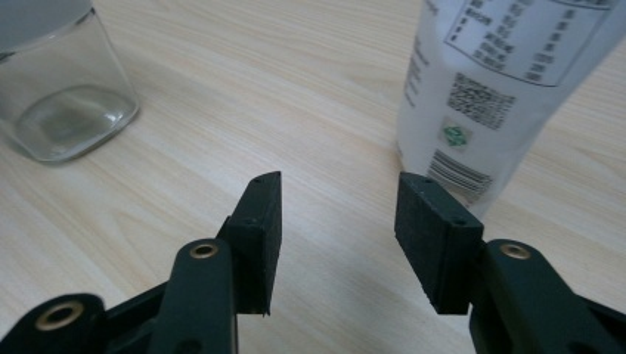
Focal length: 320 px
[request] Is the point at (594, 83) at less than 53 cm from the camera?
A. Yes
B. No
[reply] A.
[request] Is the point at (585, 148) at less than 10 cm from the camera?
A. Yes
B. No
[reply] B.
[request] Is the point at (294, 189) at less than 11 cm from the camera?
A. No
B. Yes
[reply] A.
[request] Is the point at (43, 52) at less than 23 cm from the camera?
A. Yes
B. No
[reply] A.
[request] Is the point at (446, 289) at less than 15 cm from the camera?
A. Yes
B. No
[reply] A.
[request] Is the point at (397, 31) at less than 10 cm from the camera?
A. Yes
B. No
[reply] B.
